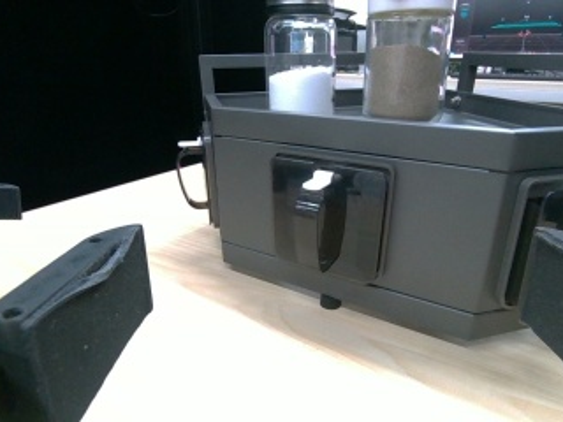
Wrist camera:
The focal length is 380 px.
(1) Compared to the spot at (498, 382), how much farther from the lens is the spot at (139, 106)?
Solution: Roughly 1.375 meters.
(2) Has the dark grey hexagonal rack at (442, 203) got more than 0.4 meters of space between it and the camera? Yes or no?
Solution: No
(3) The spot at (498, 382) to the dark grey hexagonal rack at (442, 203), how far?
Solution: Just about 0.113 meters.
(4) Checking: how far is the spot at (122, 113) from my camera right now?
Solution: The depth is 1.541 meters.
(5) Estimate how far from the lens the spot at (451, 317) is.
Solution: Close to 0.245 meters.
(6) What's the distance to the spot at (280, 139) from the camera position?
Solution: Roughly 0.274 meters.
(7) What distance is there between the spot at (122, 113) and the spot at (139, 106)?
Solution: Looks like 0.087 meters.
